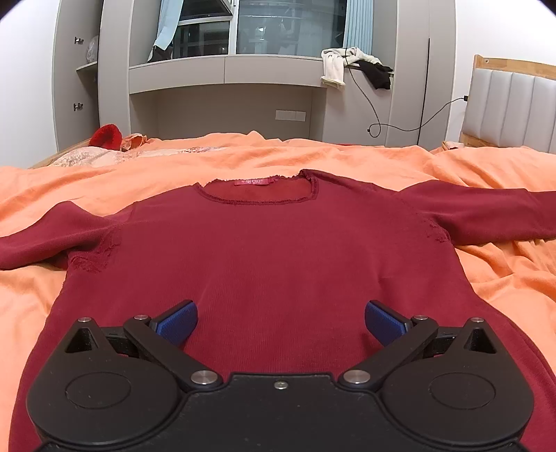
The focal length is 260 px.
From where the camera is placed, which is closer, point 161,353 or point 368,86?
point 161,353

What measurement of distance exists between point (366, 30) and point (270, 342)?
237.6cm

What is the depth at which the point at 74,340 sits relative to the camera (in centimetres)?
6.9

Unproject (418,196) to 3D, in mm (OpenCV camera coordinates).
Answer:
(190, -60, 327)

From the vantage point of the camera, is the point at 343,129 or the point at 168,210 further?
the point at 343,129

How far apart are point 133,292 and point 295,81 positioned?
1.66m

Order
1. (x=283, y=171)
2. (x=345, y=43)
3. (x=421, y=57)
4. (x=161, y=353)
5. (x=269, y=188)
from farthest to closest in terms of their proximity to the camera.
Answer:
(x=345, y=43)
(x=421, y=57)
(x=283, y=171)
(x=269, y=188)
(x=161, y=353)

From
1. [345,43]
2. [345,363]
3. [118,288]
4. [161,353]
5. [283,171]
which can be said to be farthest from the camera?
[345,43]

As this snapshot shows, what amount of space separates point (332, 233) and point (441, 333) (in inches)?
7.27

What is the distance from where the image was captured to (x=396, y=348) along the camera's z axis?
75 millimetres

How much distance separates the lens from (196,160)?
0.48 m

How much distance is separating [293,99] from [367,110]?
69.3 cm

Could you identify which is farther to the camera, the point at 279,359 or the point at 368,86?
the point at 368,86

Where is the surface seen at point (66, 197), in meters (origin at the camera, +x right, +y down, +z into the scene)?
(-0.365, -0.071, 0.323)

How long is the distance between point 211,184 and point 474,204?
1.317 ft

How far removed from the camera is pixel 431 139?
1.63 m

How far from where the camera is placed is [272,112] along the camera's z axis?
1.99 metres

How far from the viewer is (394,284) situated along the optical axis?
0.20 m

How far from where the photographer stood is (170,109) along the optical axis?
1.86 metres

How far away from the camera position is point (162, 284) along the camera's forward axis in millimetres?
180

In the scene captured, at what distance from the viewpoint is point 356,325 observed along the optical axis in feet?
0.52

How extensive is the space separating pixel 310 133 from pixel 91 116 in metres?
1.88

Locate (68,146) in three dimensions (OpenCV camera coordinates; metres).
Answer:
(-1.601, -0.696, 1.355)
